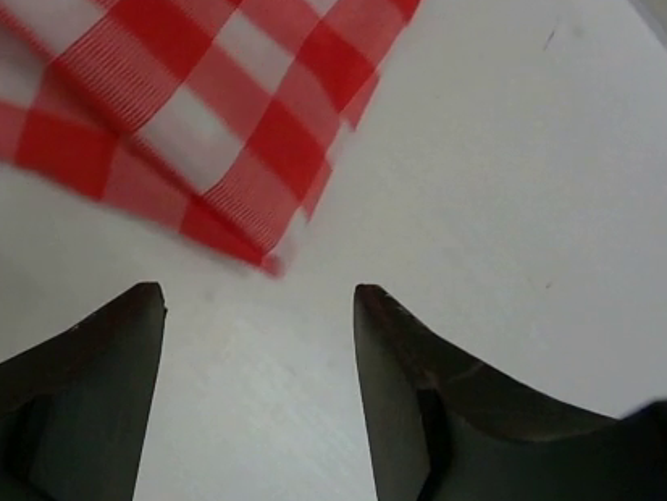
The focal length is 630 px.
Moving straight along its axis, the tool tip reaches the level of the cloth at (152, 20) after 112 millimetres.
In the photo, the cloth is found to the left of the gripper.
